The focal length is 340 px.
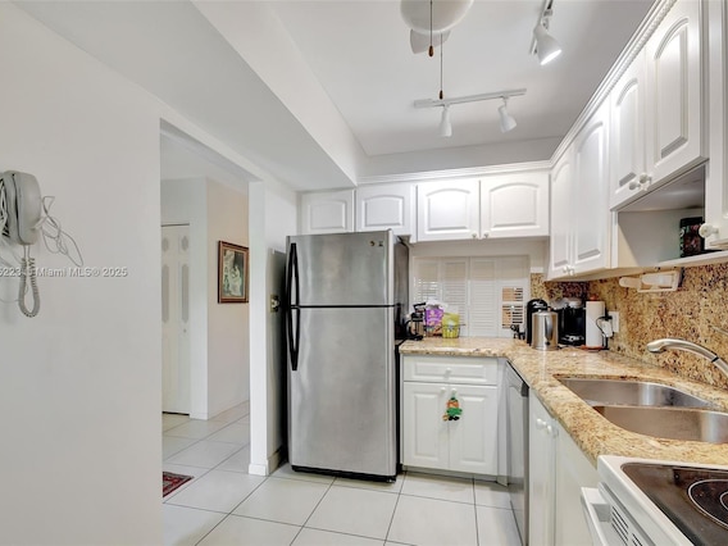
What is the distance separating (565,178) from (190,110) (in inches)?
83.5

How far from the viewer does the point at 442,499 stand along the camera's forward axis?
2082 millimetres

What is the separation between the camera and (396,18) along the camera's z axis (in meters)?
1.56

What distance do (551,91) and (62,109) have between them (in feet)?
8.07

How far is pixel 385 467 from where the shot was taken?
88.8 inches

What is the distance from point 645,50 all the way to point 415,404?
7.11 ft

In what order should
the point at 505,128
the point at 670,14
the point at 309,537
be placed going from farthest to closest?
the point at 505,128 → the point at 309,537 → the point at 670,14

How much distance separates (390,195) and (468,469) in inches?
80.6

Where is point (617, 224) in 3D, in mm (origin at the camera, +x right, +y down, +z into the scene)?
(1119, -212, 1468)

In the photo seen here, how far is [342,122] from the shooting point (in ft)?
8.05

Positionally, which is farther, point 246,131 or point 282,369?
point 282,369

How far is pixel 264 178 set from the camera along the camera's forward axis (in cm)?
243

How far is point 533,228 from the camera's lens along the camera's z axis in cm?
244

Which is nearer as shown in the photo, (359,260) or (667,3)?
(667,3)

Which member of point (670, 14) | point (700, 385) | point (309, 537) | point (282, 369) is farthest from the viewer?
point (282, 369)

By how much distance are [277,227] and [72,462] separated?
5.80ft

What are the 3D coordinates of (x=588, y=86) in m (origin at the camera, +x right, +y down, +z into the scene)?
(1.38, -1.14, 2.04)

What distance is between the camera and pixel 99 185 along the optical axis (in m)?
1.29

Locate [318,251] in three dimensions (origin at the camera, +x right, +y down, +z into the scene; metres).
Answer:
(-0.32, -0.15, 2.42)

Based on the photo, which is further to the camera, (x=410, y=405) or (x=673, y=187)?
(x=410, y=405)

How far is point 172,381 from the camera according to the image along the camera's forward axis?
3.65 metres

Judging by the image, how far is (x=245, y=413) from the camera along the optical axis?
3711mm

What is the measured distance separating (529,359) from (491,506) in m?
0.92
